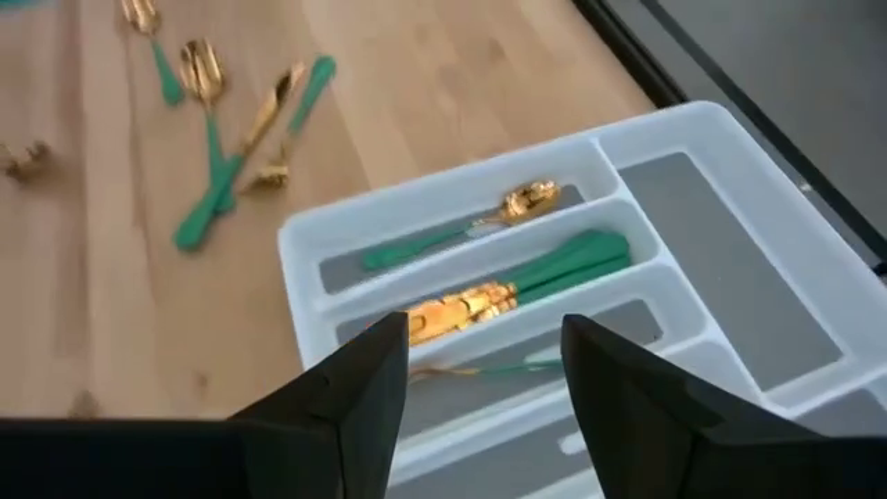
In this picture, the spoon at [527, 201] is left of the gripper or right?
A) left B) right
B) right
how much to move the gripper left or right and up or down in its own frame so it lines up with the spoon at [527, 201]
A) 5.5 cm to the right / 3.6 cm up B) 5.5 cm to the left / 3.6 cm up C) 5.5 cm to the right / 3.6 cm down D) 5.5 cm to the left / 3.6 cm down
C) 5.5 cm to the right / 3.6 cm down
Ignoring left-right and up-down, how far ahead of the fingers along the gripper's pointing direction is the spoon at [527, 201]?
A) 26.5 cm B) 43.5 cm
A) 26.5 cm
